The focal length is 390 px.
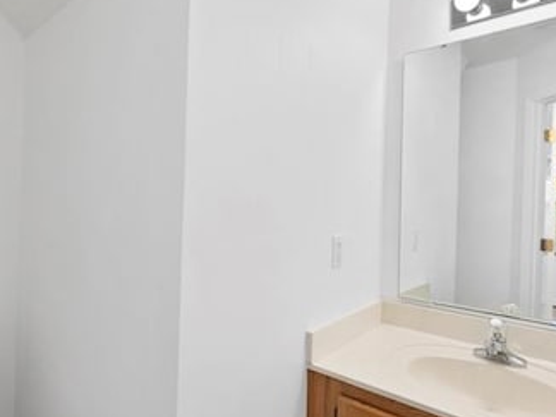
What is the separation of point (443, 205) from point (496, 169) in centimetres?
24

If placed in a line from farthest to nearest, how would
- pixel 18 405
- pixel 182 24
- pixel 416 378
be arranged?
pixel 18 405 > pixel 416 378 > pixel 182 24

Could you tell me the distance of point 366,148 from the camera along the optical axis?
1.58m

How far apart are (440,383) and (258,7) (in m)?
1.36

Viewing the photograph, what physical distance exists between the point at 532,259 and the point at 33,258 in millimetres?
1950

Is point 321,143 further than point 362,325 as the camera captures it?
No

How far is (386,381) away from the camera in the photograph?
1168 millimetres

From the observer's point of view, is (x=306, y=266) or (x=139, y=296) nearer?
(x=139, y=296)

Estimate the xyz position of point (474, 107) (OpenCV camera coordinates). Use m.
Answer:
(0.79, -0.41, 1.56)

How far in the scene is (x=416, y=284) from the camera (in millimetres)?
1642

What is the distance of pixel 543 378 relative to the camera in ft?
4.08

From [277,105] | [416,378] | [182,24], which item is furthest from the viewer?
[416,378]

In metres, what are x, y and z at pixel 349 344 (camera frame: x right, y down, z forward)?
(0.26, 0.51, 1.46)

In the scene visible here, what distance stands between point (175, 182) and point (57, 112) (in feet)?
2.75

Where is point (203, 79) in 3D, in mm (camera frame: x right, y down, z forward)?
(-179, -308, 918)

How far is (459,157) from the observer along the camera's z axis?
5.23ft

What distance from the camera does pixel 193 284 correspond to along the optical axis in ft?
3.01

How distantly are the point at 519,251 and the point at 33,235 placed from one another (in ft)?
6.29

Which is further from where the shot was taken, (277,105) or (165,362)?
(277,105)

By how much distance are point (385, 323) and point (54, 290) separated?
1329 millimetres

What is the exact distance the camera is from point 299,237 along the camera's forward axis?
1.23 metres

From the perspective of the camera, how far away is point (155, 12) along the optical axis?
0.99 meters

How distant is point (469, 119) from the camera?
157cm
